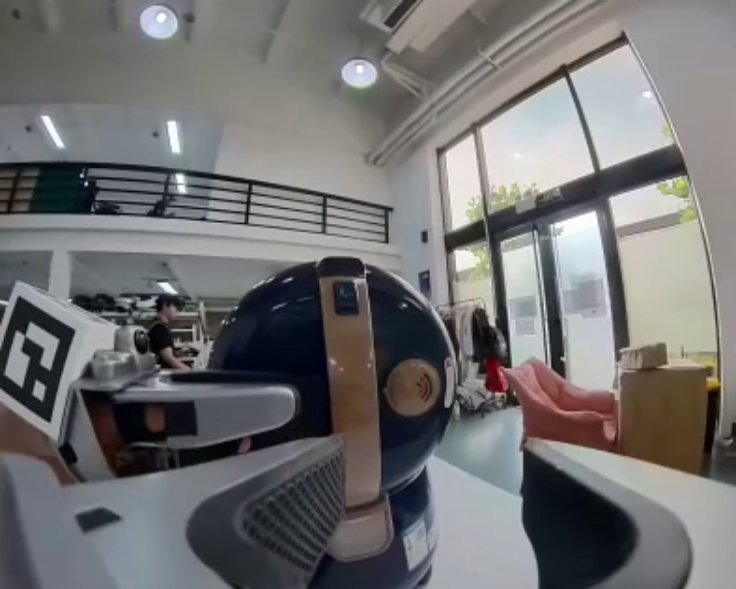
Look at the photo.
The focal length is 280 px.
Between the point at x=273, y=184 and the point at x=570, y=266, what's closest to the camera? The point at x=570, y=266.
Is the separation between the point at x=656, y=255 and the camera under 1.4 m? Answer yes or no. No.
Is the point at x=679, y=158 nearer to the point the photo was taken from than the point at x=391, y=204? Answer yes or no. Yes.
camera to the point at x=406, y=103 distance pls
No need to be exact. 5.1 m.
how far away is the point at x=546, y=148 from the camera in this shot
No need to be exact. 3.0 m.
